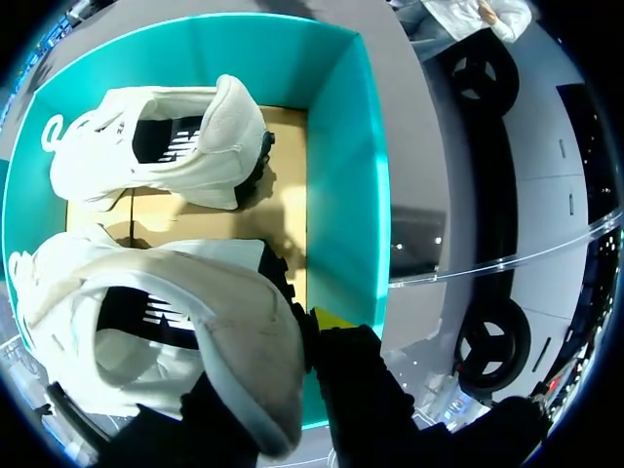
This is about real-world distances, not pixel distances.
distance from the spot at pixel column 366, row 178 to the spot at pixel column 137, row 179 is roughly 152 mm
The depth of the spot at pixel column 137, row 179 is 105 mm.
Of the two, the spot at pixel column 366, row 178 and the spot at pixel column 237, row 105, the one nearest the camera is the spot at pixel column 237, row 105.
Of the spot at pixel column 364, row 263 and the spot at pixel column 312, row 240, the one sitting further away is the spot at pixel column 312, row 240.
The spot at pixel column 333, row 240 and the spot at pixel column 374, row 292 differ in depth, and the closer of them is the spot at pixel column 374, row 292.
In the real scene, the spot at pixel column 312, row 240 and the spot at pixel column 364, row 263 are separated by 99 mm, point to point.
